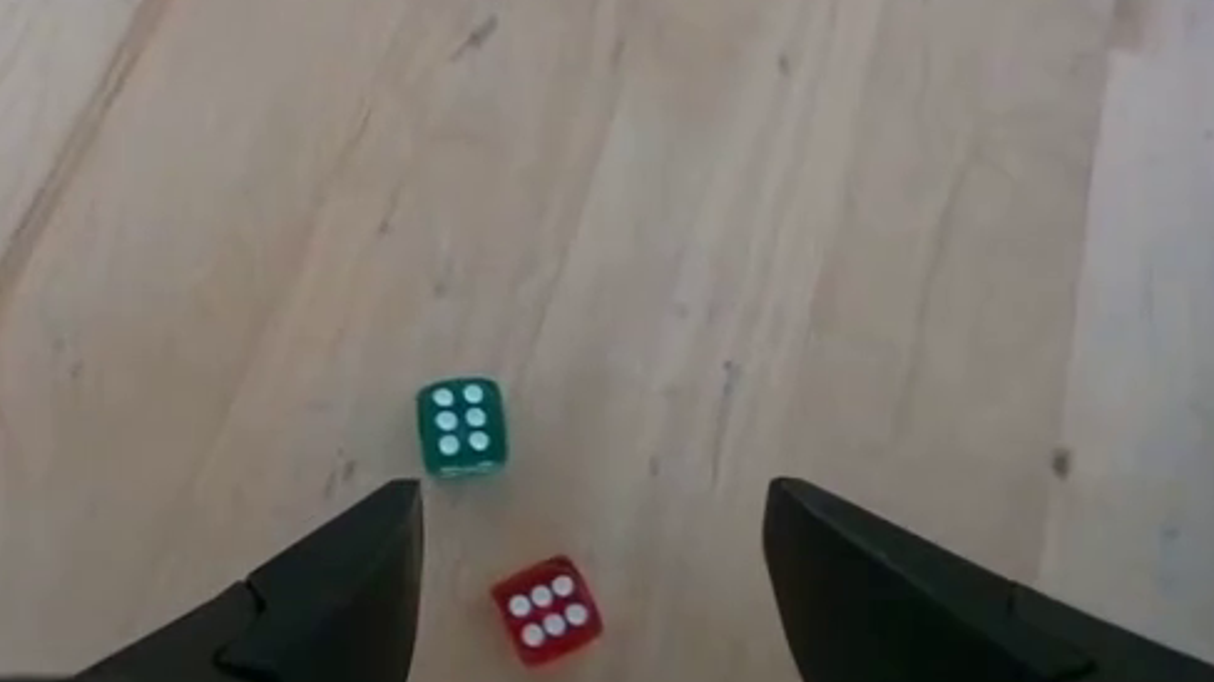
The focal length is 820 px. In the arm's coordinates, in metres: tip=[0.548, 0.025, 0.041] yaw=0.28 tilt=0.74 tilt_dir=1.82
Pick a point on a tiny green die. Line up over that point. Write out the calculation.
Tiny green die: pixel (461, 426)
Where the gripper would land: (573, 553)
Offset right in the picture ~ -0.019 m
Offset up in the picture ~ 0.018 m
Picture right, in the arm's axes = (cos(yaw), sin(yaw)) = (cos(0.28), sin(0.28)) = (0.961, 0.276)
Picture up, in the arm's axes = (-sin(yaw), cos(yaw)) = (-0.276, 0.961)
Move = offset right * picture right + offset up * picture up = -0.019 * (0.961, 0.276) + 0.018 * (-0.276, 0.961) = (-0.023, 0.012) m
Target = tip + move = (0.548, 0.025) + (-0.023, 0.012) = (0.525, 0.037) m
Distance to move = sqrt((-0.023)**2 + 0.012**2) = 0.026 m
Lined up before moving (within 0.02 m)? 0.026 >= 0.02, so no
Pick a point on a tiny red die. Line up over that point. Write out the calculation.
Tiny red die: pixel (546, 611)
Where the gripper would land: (573, 553)
Offset right in the picture ~ -0.006 m
Offset up in the picture ~ -0.010 m
Picture right, in the arm's axes = (cos(yaw), sin(yaw)) = (cos(0.28), sin(0.28)) = (0.961, 0.276)
Picture up, in the arm's axes = (-sin(yaw), cos(yaw)) = (-0.276, 0.961)
Move = offset right * picture right + offset up * picture up = -0.006 * (0.961, 0.276) + (-0.010) * (-0.276, 0.961) = (-0.003, -0.011) m
Target = tip + move = (0.548, 0.025) + (-0.003, -0.011) = (0.545, 0.014) m
Distance to move = sqrt((-0.003)**2 + (-0.011)**2) = 0.011 m
Lined up before moving (within 0.02 m)? 0.011 < 0.02, so yes
